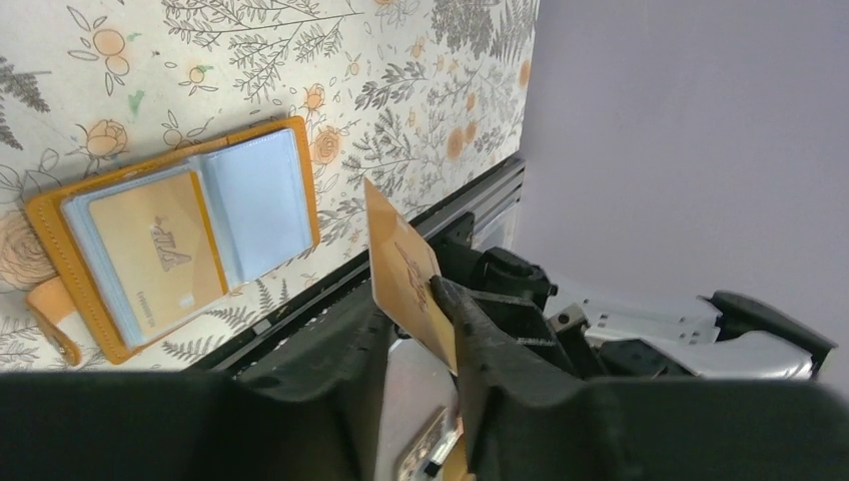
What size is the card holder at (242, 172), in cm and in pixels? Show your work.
True size ≈ 15.6 cm
Edge pixels: (66, 286), (308, 155)
Apparent size = √((308 − 66)² + (286 − 155)²) = 275 px
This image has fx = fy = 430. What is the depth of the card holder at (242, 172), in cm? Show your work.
Distance = focal length × true size / apparent size = 430 × 15.6 / 275 = 24.4 cm
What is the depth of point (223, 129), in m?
0.257
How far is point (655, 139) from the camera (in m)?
0.640
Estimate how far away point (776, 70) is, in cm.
53.5
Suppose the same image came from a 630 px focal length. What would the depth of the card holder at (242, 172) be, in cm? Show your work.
Distance = focal length × true size / apparent size = 630 × 15.6 / 275 = 35.7 cm
